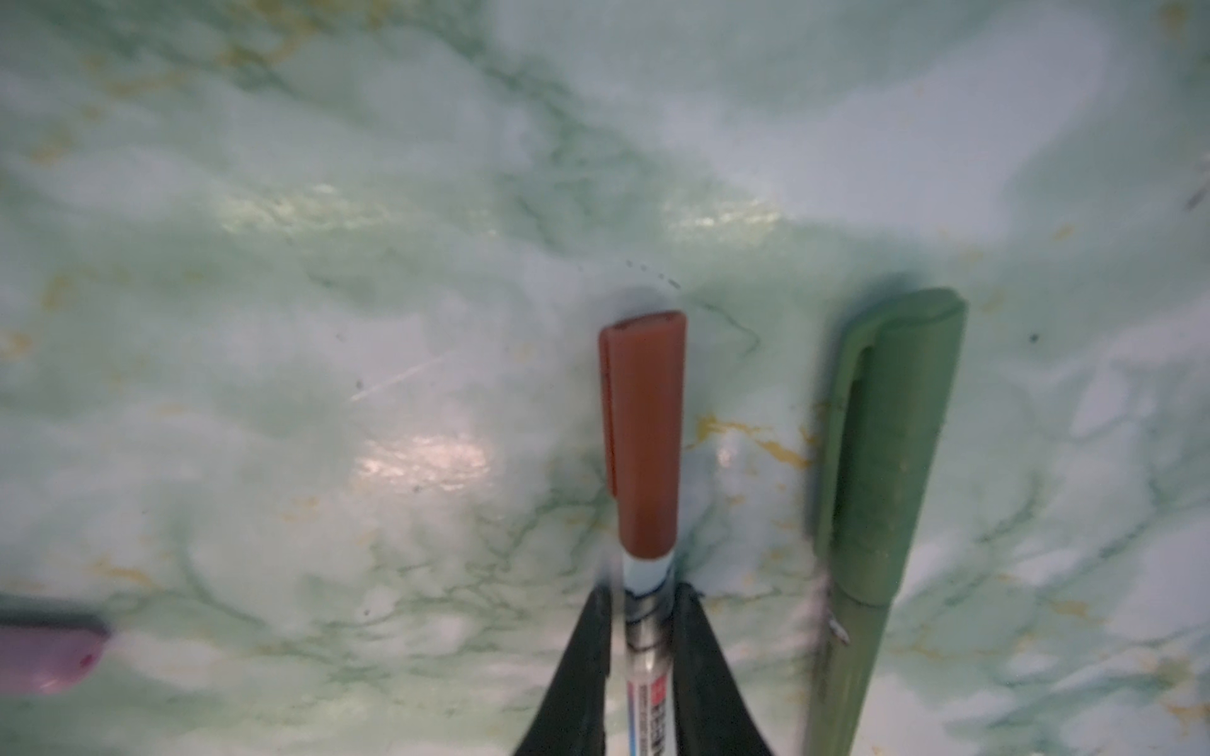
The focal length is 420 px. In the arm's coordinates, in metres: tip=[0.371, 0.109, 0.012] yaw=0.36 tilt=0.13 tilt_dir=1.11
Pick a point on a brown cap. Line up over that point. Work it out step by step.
Brown cap: at (644, 445)
Going straight down, the gripper lands at: (631, 610)
Offset right in the picture ≈ 0.001 m
Offset up in the picture ≈ 0.047 m
Picture right, in the arm's axes = (cos(yaw), sin(yaw)) = (cos(0.36), sin(0.36)) = (0.936, 0.352)
Picture up, in the arm's axes = (-sin(yaw), cos(yaw)) = (-0.352, 0.936)
Move = offset right × picture right + offset up × picture up = 0.001 × (0.936, 0.352) + 0.047 × (-0.352, 0.936) = (-0.016, 0.044) m
Goal = tip + move = (0.371, 0.109) + (-0.016, 0.044) = (0.355, 0.153) m
Length of the move = √((-0.016)² + 0.044²) = 0.047 m
Already lined up (within 0.02 m)? 0.047 ≥ 0.02, so no
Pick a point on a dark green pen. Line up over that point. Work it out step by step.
Dark green pen: at (877, 489)
Going straight down, the gripper lands at: (631, 610)
Offset right in the picture ≈ 0.045 m
Offset up in the picture ≈ 0.034 m
Picture right, in the arm's axes = (cos(yaw), sin(yaw)) = (cos(0.36), sin(0.36)) = (0.936, 0.352)
Picture up, in the arm's axes = (-sin(yaw), cos(yaw)) = (-0.352, 0.936)
Move = offset right × picture right + offset up × picture up = 0.045 × (0.936, 0.352) + 0.034 × (-0.352, 0.936) = (0.030, 0.048) m
Goal = tip + move = (0.371, 0.109) + (0.030, 0.048) = (0.401, 0.157) m
Length of the move = √(0.030² + 0.048²) = 0.057 m
Already lined up (within 0.02 m)? 0.057 ≥ 0.02, so no
